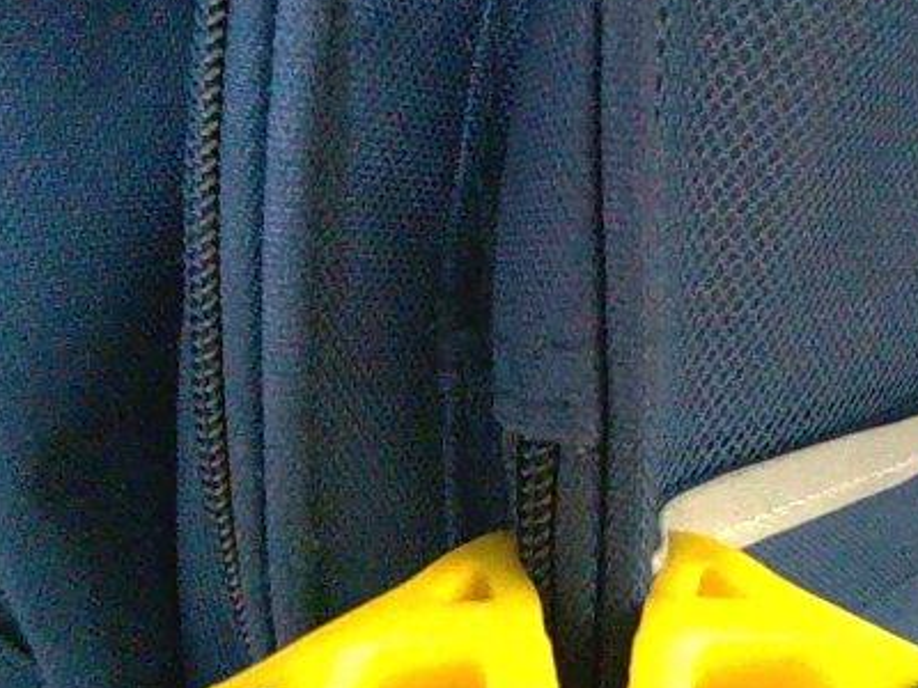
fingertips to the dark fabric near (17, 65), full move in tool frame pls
7.1 cm to the left, 4.4 cm up and 4.0 cm forward.

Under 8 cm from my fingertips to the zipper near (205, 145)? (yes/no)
Yes.

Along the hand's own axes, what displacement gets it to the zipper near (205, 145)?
3.9 cm to the left, 4.3 cm up and 1.5 cm forward.

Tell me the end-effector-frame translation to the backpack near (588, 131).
0.1 cm to the left, 4.8 cm up and 0.6 cm forward.

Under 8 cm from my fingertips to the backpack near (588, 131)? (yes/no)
Yes.

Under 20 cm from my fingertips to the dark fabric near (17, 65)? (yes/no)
Yes.

